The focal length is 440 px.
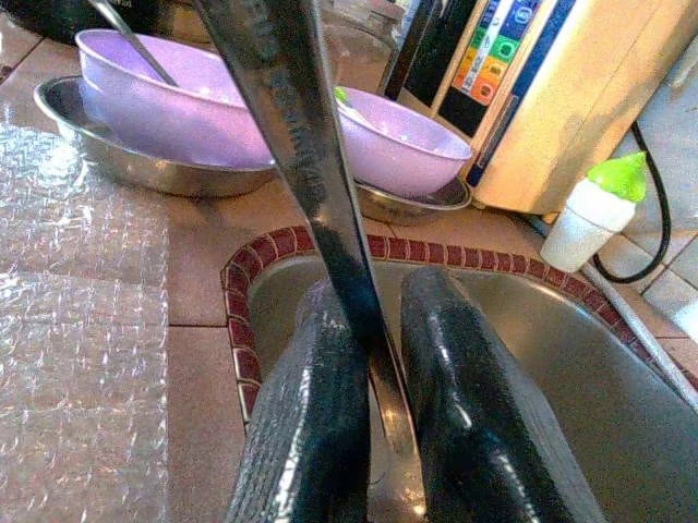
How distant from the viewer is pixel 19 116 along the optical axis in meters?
0.295

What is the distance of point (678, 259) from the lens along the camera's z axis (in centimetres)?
40.5

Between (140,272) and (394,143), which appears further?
(394,143)

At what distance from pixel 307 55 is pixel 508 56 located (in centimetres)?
40.8

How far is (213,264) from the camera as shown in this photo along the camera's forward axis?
0.236 metres

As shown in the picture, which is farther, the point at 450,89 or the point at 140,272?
the point at 450,89

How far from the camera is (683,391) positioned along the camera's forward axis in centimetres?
31.5

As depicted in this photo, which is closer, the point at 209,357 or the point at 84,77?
the point at 209,357

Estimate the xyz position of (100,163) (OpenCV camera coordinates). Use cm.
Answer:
(-14.6, -5.4, 25.8)

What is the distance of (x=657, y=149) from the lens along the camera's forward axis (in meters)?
0.430

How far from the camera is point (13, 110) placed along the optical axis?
300 millimetres

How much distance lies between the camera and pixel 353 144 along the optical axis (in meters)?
0.342

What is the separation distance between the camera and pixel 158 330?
0.183 meters

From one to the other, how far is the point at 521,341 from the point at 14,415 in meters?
0.382

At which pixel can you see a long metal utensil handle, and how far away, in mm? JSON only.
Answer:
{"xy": [288, 141], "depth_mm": 54}

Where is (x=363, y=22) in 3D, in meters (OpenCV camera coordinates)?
(0.016, -0.239, 0.448)

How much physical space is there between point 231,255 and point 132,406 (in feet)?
0.368

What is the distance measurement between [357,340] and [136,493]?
3.97 inches
